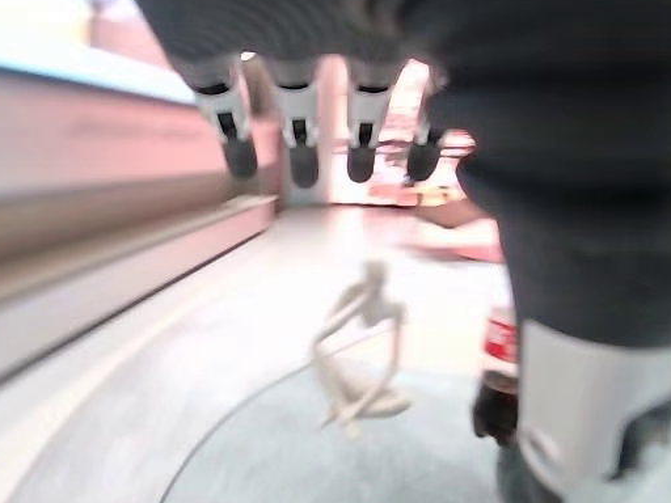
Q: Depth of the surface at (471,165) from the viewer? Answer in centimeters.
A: 7.0 centimeters
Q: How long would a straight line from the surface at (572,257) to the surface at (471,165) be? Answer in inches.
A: 0.9 inches
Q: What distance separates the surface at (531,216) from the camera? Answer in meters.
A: 0.068 meters
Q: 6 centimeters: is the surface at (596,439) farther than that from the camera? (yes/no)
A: yes
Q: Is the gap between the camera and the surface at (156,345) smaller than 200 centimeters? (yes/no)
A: yes
